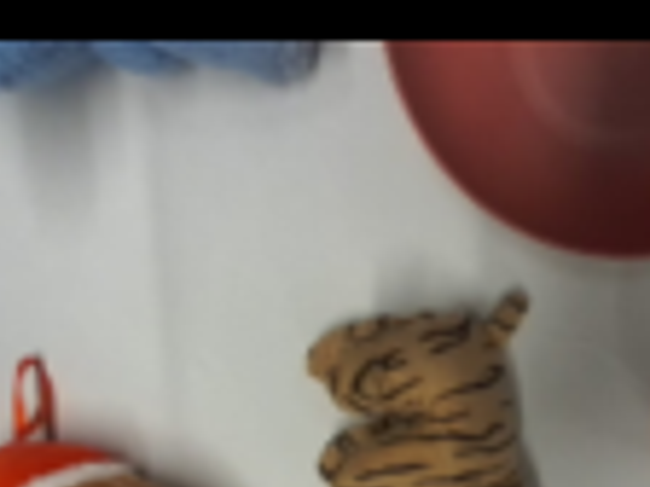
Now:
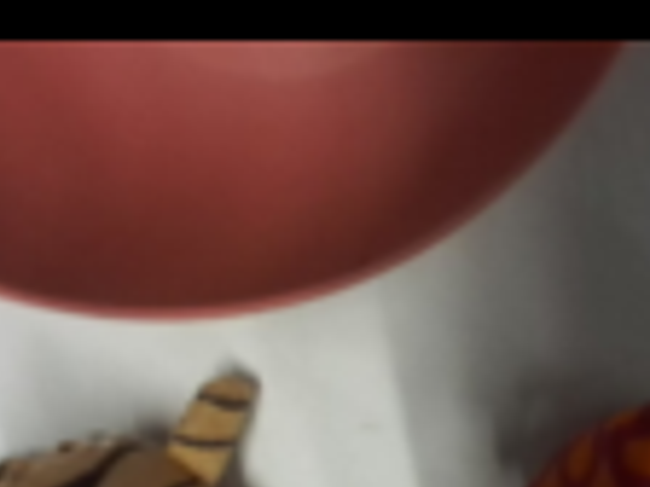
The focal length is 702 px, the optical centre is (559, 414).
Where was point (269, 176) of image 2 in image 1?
[599, 199]
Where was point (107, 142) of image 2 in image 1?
[525, 167]
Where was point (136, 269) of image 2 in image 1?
[562, 230]
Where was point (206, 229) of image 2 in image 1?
[580, 218]
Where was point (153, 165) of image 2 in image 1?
[546, 182]
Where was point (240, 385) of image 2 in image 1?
[524, 299]
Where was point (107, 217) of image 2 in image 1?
[539, 204]
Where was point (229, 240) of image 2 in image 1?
[593, 225]
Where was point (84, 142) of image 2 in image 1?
[517, 165]
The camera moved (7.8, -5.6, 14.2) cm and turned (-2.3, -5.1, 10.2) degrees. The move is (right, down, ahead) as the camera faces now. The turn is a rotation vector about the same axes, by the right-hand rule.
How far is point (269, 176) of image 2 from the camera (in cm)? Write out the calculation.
In image 1: (599, 199)
Lens distortion: small
Without the rotation = (599, 199) rotated by (2.3, 5.1, -10.2) degrees = (621, 157)
Disparity in x = 621 - 269 = 352 px
Pixels from centre = 621 - 559 = 62 px
Depth = (focal length · move right - pixels from centre · move ahead) / disparity = (702 · 7.8 - 62 · 14.2) / 352 = (5475.6 - 880.4) / 352 = 4595.2 / 352 = 13.1 cm
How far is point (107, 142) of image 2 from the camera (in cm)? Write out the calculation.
In image 1: (525, 167)
Lens distortion: small
Without the rotation = (525, 167) rotated by (2.3, 5.1, -10.2) degrees = (541, 140)
Disparity in x = 541 - 107 = 434 px
Pixels from centre = 541 - 559 = -18 px
Depth = (focal length · move right - pixels from centre · move ahead) / disparity = (702 · 7.8 - (-18) · 14.2) / 434 = (5475.6 - (-255.6)) / 434 = 5731.2 / 434 = 13.2 cm
